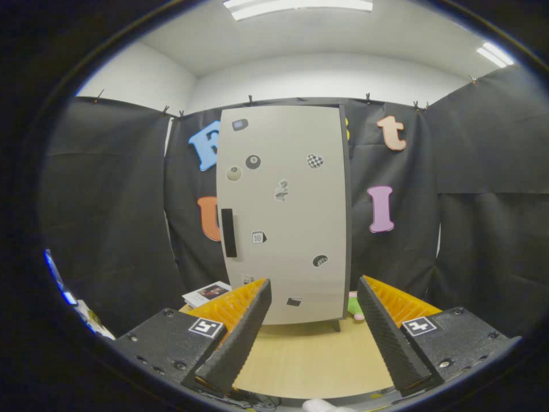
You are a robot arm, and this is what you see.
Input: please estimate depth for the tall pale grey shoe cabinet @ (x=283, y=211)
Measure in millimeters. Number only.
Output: 388
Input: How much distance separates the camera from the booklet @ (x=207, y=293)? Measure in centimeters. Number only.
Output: 76.1
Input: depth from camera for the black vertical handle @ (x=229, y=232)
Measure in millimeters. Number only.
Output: 382
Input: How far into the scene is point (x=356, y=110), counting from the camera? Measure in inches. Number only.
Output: 35.2
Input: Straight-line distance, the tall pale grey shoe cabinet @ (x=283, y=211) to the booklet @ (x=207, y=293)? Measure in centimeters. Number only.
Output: 70.5
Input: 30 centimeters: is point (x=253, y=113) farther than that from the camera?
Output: Yep
